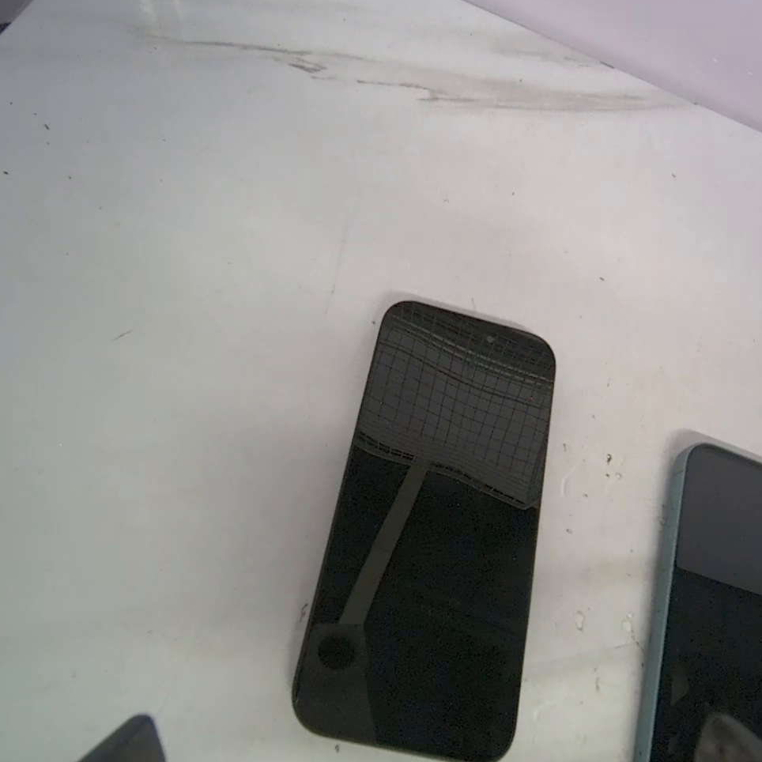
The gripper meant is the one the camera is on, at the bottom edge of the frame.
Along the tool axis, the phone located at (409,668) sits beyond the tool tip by 0.06 m.
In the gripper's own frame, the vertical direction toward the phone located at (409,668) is down.
